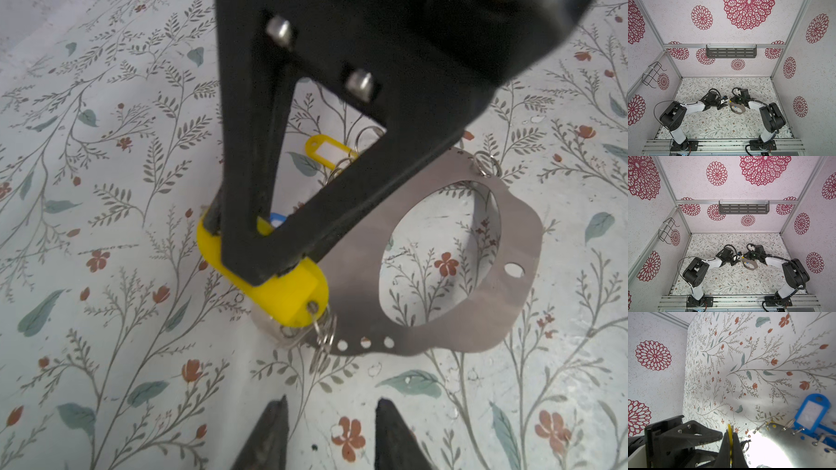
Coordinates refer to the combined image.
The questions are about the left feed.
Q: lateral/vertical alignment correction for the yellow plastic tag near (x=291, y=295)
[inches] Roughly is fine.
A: Left by 0 inches, then up by 1 inch
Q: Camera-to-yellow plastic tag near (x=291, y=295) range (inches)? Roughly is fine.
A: 4 inches
